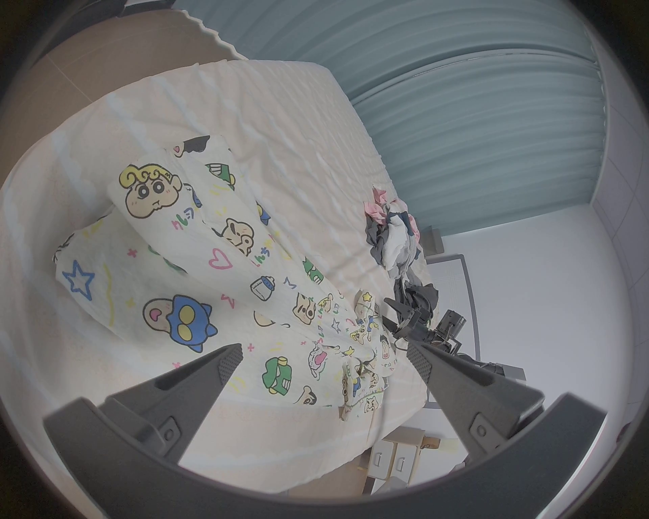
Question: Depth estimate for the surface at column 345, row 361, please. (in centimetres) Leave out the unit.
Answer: 27.9

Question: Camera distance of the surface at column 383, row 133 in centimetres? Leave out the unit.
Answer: 110.4

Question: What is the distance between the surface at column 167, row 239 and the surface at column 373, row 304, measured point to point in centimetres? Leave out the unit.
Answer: 37.6

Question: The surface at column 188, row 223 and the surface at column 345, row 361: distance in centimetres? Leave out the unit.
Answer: 30.2

